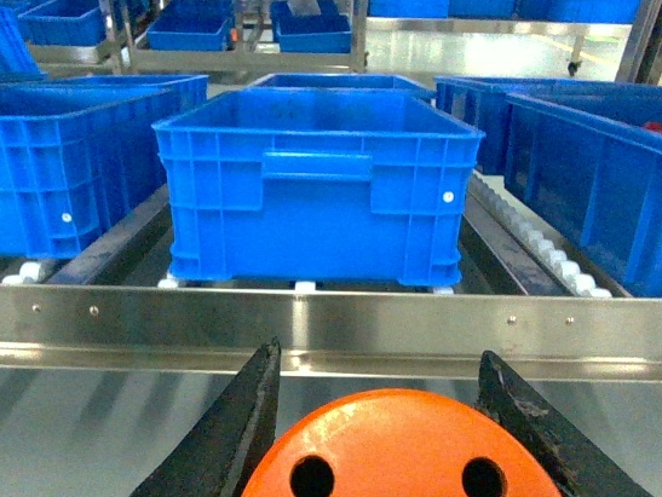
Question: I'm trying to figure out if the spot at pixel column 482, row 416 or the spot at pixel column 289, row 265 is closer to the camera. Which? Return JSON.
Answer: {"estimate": "spot at pixel column 482, row 416"}

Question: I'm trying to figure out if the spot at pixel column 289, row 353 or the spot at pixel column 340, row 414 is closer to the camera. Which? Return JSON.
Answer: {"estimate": "spot at pixel column 340, row 414"}

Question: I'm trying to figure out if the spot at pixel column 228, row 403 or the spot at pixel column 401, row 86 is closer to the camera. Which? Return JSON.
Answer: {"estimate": "spot at pixel column 228, row 403"}

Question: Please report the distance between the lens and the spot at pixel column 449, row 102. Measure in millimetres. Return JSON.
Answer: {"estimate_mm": 1159}

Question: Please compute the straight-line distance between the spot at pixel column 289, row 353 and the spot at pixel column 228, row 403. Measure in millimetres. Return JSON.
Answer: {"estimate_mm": 420}

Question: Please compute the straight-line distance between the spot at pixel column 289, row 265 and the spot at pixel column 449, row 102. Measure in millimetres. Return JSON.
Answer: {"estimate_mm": 810}

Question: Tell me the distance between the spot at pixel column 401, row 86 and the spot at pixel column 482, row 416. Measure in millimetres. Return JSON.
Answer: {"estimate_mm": 1150}

